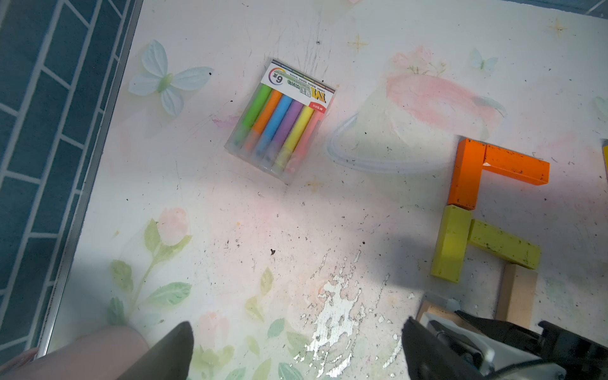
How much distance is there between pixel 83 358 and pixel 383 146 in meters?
0.396

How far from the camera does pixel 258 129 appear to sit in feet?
0.958

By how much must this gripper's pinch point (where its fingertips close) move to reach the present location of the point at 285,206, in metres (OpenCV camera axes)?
(-0.017, -0.044, 0.192)

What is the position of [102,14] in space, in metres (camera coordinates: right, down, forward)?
(-0.311, -0.281, 0.340)

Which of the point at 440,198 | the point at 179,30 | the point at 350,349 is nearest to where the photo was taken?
the point at 350,349

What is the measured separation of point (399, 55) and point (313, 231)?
28.5 cm

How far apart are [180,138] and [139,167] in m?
0.066

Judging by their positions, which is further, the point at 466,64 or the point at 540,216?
the point at 466,64

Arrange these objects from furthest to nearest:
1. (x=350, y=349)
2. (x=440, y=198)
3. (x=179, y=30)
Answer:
1. (x=179, y=30)
2. (x=440, y=198)
3. (x=350, y=349)

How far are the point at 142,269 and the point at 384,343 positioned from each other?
0.318 m

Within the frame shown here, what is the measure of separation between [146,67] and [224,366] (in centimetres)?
40.2

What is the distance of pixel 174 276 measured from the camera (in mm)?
272

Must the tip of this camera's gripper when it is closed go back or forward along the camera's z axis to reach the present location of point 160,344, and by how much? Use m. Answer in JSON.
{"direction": "back", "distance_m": 0.018}

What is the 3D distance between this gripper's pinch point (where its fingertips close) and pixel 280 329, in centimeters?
19.6

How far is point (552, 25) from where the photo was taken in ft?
1.137

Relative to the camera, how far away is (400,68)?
0.324 metres

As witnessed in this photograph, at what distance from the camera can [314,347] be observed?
0.262 metres

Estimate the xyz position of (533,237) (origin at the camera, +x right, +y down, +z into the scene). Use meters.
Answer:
(0.325, 0.045, 0.293)

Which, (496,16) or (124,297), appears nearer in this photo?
(124,297)

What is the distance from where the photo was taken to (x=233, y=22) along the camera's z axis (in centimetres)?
33.0

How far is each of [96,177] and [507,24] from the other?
660 mm

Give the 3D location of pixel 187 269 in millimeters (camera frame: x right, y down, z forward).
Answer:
(-142, 80, 274)

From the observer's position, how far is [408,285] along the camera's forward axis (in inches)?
10.87

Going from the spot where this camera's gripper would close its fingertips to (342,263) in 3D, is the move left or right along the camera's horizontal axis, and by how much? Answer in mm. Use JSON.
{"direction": "right", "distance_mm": 58}

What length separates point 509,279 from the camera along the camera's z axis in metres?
0.274

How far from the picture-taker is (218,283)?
0.271m
